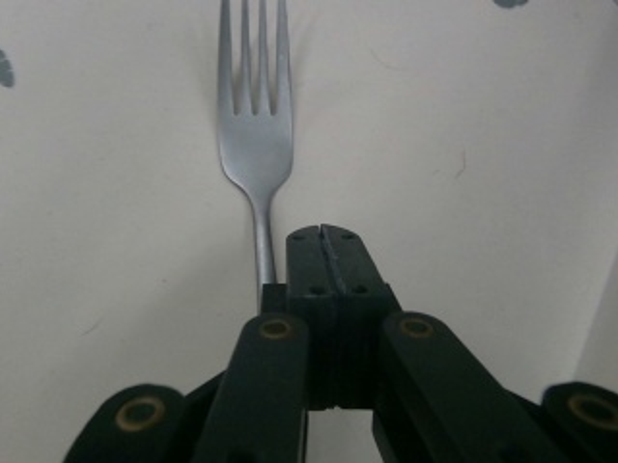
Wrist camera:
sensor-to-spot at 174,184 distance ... 129 mm.
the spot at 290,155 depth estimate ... 138 mm.
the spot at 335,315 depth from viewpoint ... 77 mm.
